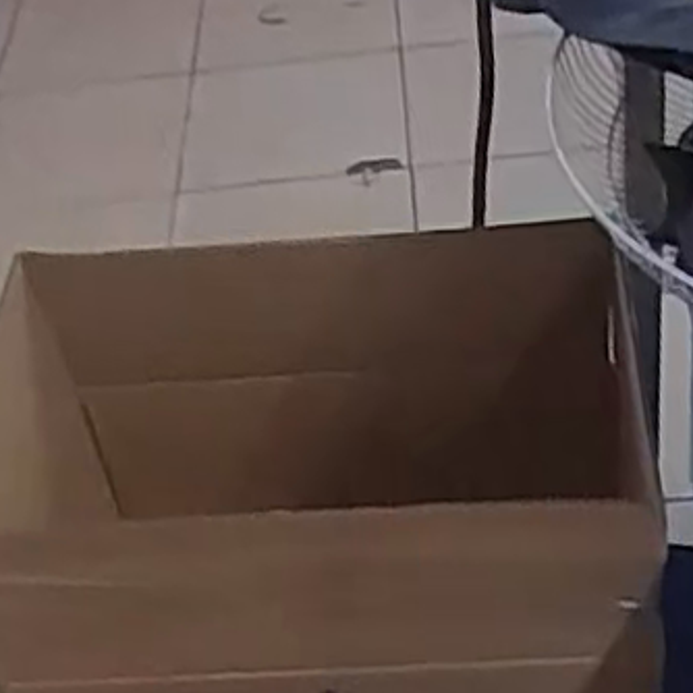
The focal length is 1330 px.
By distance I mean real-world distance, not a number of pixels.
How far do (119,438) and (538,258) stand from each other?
15.12 inches

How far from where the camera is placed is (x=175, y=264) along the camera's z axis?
1.024 meters

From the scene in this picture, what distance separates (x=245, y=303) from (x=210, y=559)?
0.942 feet

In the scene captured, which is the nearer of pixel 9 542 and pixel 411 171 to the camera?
pixel 9 542

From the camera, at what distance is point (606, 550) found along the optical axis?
759mm

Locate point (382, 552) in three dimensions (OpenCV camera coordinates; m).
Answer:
(0.022, 0.122, 0.783)

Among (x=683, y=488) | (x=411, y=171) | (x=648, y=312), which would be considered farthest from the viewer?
(x=411, y=171)

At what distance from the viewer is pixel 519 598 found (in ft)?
2.625

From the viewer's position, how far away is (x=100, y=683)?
0.882 metres

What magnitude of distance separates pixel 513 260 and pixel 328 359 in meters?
0.175

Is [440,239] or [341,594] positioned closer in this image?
[341,594]

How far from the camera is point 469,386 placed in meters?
1.052

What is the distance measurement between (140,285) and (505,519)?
40.7 centimetres

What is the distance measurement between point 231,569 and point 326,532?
0.224 ft

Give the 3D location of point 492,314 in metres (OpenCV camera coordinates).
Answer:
(0.112, -0.024, 1.012)

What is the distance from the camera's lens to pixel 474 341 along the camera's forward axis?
3.377ft

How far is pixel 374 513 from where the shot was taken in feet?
2.523

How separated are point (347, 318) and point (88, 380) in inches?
8.83

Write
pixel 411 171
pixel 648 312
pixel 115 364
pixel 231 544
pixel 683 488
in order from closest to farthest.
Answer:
pixel 231 544 < pixel 648 312 < pixel 115 364 < pixel 683 488 < pixel 411 171

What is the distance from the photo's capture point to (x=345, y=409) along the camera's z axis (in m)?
1.079

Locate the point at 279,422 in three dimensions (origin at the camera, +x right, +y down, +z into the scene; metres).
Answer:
(-0.055, 0.062, 1.093)

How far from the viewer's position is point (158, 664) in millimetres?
866
